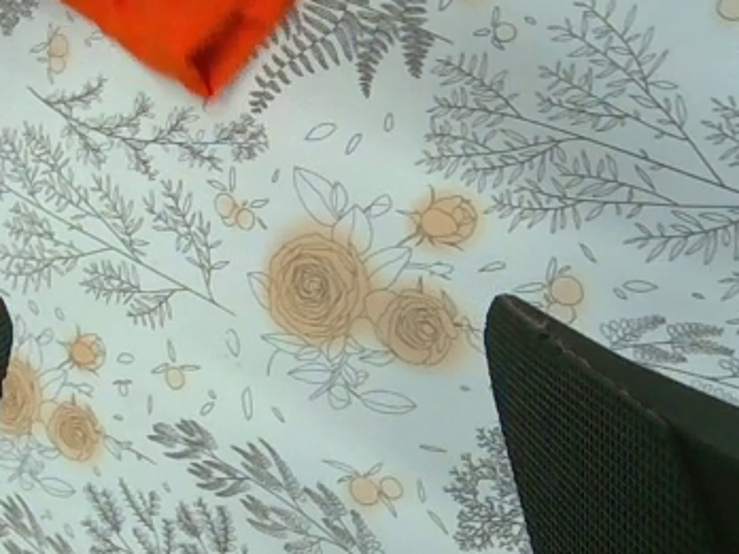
camera to the point at (253, 368) distance pls
(in inches) Answer in JSON. Answer: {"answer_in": 12.9}
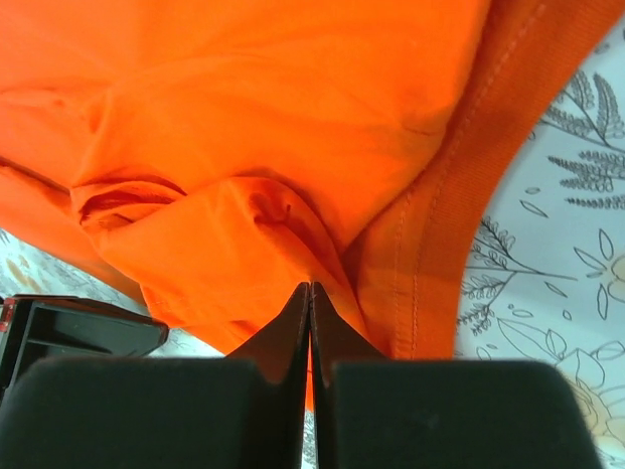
camera to the point at (129, 253) distance pls
(in inches) Answer in JSON. Answer: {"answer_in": 8.9}
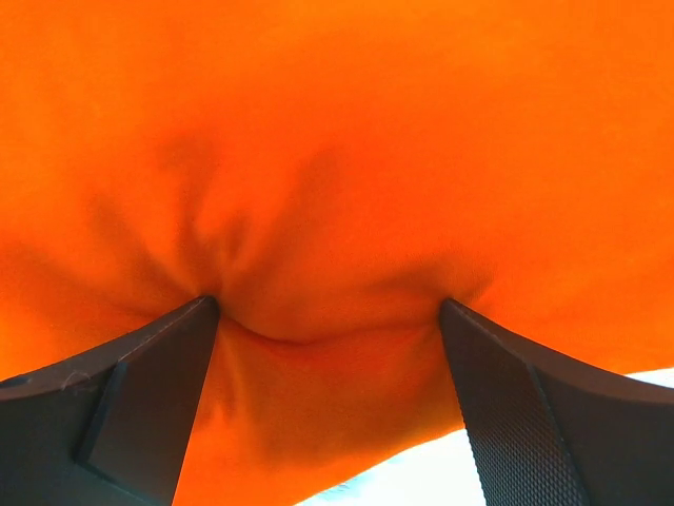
camera to the point at (93, 189) distance pls
(in inches) Answer in JSON. Answer: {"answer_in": 4.8}
